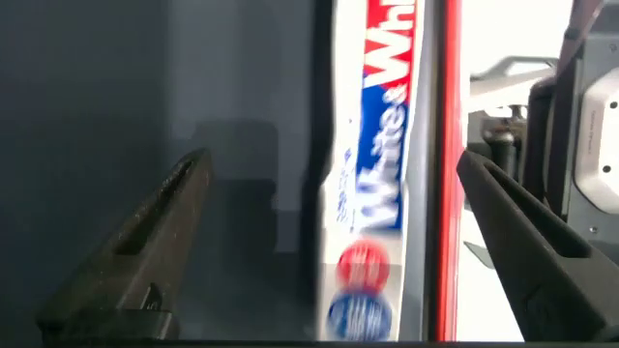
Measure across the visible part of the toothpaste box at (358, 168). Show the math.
Real size ≈ 3.4 cm
Edge pixels: (331, 167), (405, 172)
Size in the image = √((405 - 331)² + (172 - 167)²) = 74 px
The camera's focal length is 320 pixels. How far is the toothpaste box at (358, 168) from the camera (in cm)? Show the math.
Distance = focal length × real size / size in the image = 320 × 3.4 / 74 = 14.7 cm
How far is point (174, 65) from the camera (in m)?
0.19
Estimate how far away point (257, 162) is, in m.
0.20
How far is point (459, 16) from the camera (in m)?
0.18
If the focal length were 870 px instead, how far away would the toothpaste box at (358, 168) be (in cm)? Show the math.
Distance = focal length × real size / size in the image = 870 × 3.4 / 74 = 40.0 cm
